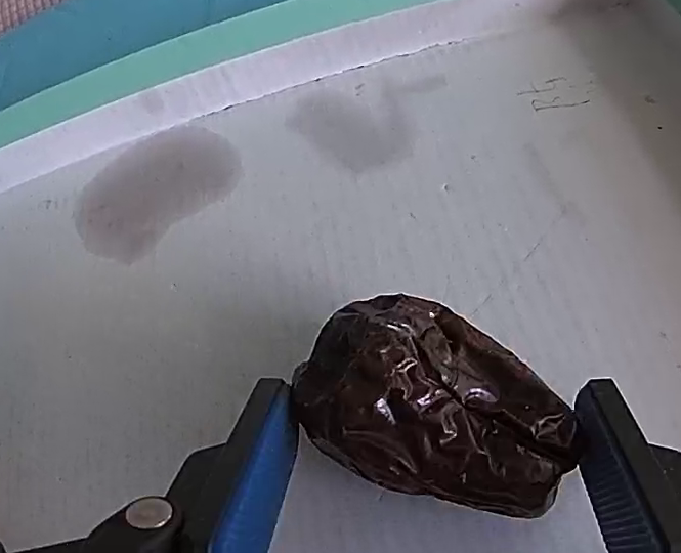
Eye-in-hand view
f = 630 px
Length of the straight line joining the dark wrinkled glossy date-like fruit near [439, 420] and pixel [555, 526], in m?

0.039 m

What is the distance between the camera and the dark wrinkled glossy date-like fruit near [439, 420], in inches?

4.2 in

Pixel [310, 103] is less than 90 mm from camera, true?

nope

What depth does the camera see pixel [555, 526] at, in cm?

11.7 cm

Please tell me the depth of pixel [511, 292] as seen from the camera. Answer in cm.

14.7 cm

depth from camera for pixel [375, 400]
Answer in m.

0.109 m

